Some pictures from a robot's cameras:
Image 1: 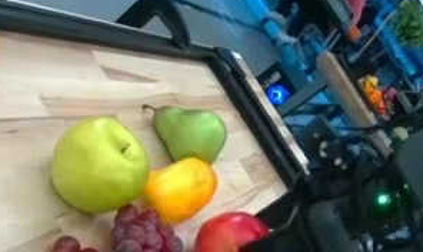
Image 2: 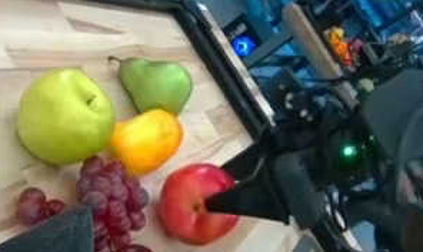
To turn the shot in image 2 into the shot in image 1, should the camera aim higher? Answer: yes
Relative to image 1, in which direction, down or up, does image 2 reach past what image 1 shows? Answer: down
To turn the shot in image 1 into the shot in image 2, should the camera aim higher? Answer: no
